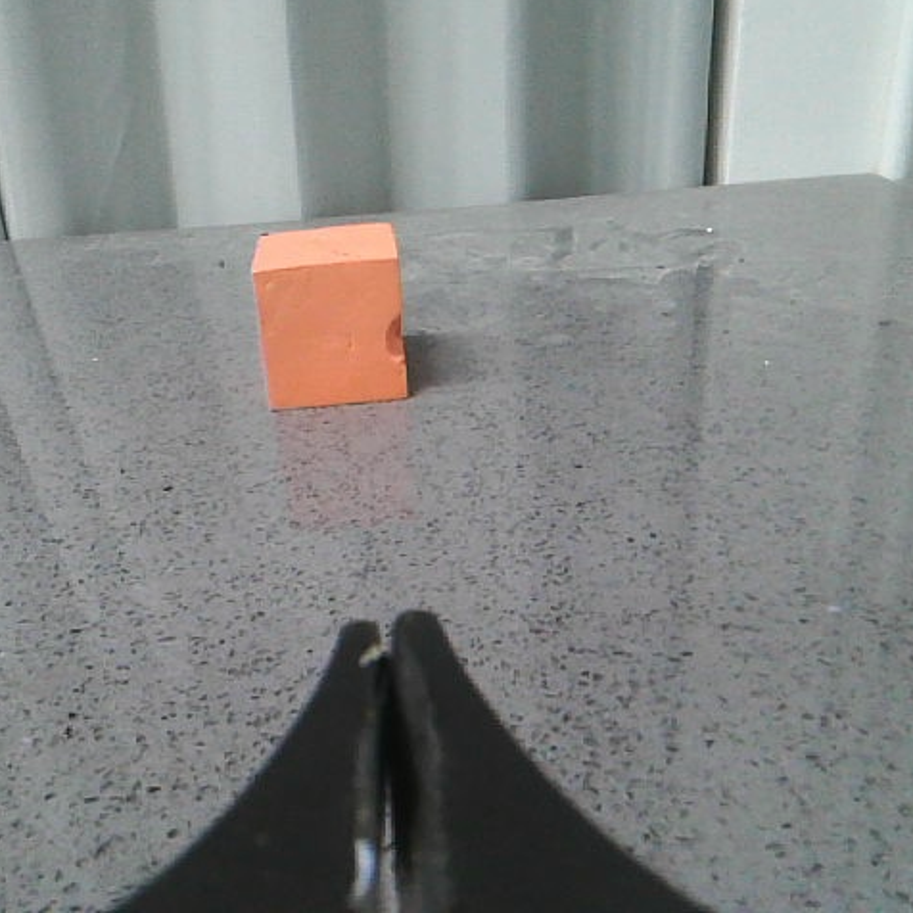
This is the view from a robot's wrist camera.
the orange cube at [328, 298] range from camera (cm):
38
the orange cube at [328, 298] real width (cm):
6
